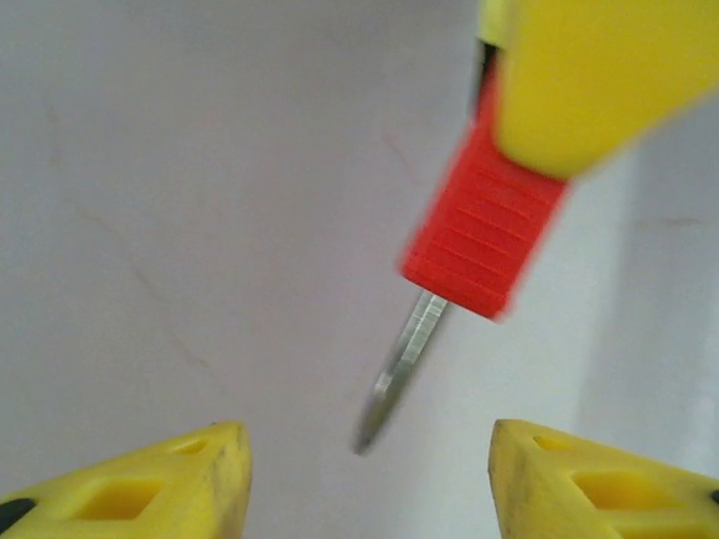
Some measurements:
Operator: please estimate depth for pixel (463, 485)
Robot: ~249 mm
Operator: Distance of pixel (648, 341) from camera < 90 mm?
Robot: No
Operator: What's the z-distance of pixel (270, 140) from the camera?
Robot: ~268 mm
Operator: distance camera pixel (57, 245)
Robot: ~304 mm
